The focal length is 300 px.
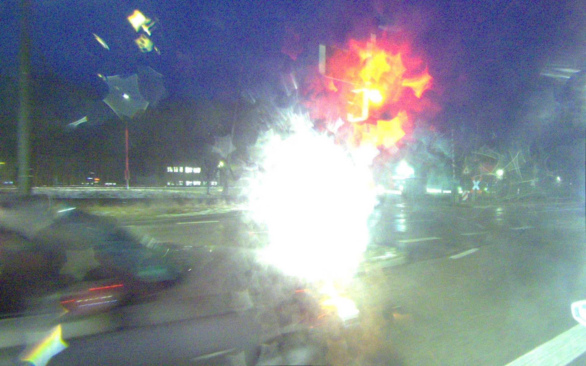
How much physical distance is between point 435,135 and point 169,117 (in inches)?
1474

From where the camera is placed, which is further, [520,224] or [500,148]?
[500,148]

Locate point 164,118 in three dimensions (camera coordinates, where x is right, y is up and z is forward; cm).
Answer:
(-1951, 963, 4496)

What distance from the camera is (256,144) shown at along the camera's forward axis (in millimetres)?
55311

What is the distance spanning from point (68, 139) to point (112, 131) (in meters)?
7.67

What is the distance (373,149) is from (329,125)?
1.02m

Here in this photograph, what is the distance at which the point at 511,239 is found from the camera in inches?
322

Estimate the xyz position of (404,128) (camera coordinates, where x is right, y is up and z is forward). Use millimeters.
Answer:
(2147, 1073, 5924)

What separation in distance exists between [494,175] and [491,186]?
849 millimetres

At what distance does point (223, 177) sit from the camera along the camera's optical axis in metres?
27.9

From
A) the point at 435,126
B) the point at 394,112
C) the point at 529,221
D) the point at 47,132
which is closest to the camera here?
the point at 394,112

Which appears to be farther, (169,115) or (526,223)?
(169,115)

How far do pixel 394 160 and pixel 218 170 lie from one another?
77.4 ft

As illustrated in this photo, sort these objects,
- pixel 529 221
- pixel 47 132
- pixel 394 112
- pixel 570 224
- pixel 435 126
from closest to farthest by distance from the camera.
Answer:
pixel 394 112, pixel 570 224, pixel 529 221, pixel 435 126, pixel 47 132

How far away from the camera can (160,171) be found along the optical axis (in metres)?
47.6

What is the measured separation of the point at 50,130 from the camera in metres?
36.8

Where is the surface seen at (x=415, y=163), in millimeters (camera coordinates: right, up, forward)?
(18530, 3246, 46396)

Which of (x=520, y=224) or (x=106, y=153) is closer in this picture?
(x=520, y=224)

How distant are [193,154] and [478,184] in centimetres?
4181

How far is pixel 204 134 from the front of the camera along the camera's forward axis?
53.5 meters

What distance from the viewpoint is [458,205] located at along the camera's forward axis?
23.6 meters

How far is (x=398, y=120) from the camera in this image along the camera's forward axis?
19.2ft

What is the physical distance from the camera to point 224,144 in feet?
91.5
